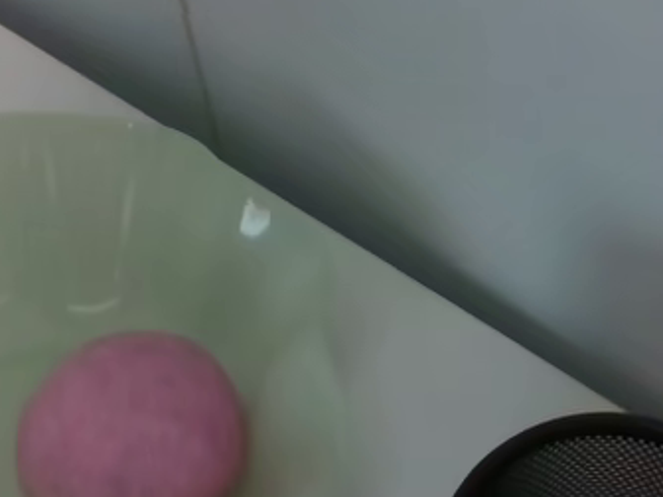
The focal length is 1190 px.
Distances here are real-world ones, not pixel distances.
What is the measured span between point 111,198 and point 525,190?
0.142 m

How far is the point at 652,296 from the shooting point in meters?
0.362

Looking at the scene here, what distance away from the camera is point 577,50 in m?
0.310

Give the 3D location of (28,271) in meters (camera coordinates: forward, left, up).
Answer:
(0.424, 0.105, -0.008)

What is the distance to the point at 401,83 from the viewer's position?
38.1 centimetres

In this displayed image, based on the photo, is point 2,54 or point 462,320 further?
point 2,54

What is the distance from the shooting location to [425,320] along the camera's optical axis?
0.419 m

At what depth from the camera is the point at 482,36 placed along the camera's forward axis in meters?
0.335

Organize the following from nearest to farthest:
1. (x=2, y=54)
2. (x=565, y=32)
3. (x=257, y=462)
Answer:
(x=565, y=32) → (x=257, y=462) → (x=2, y=54)

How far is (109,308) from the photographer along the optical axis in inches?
16.68

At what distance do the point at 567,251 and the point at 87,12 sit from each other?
23.9 centimetres

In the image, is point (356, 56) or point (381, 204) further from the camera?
point (381, 204)

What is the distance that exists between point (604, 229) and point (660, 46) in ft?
0.265

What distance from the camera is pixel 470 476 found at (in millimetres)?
270

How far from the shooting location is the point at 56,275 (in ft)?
1.390

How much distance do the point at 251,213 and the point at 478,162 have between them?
7.5 centimetres

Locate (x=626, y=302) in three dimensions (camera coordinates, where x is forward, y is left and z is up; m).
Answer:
(0.374, -0.093, -0.017)

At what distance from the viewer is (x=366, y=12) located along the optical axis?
36.9 cm

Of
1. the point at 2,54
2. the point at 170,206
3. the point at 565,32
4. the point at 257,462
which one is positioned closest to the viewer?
the point at 565,32

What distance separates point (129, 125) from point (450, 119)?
0.362ft

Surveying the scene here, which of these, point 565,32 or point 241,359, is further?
point 241,359

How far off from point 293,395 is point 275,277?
0.141 feet

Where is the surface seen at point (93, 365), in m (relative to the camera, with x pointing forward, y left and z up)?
(0.350, 0.068, -0.034)
